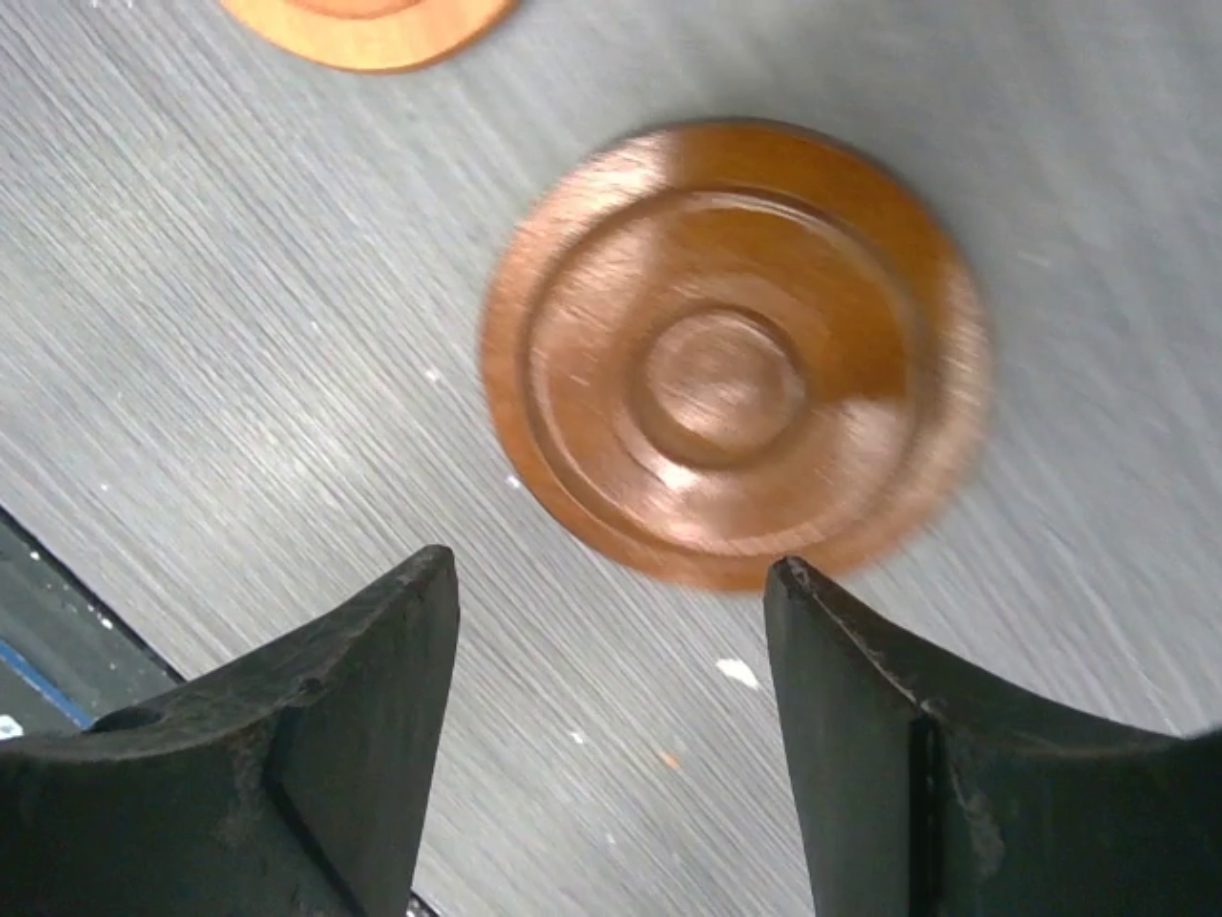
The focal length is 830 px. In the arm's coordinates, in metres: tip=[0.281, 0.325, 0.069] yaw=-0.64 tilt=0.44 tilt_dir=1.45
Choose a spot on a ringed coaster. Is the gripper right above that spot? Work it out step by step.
Ringed coaster: pixel (734, 344)
Where the gripper would land: (661, 446)
Offset right in the picture ≈ 0.015 m
Offset up in the picture ≈ 0.026 m
Picture right, in the arm's axes = (cos(yaw), sin(yaw)) = (cos(-0.64), sin(-0.64)) = (0.802, -0.597)
Picture up, in the arm's axes = (-sin(yaw), cos(yaw)) = (0.597, 0.802)
Move = offset right × picture right + offset up × picture up = 0.015 × (0.802, -0.597) + 0.026 × (0.597, 0.802) = (0.028, 0.012) m
Target = tip + move = (0.281, 0.325) + (0.028, 0.012) = (0.309, 0.337) m
Distance to move = √(0.028² + 0.012²) = 0.030 m
Lined up (within 0.02 m)? 0.030 ≥ 0.02, so no
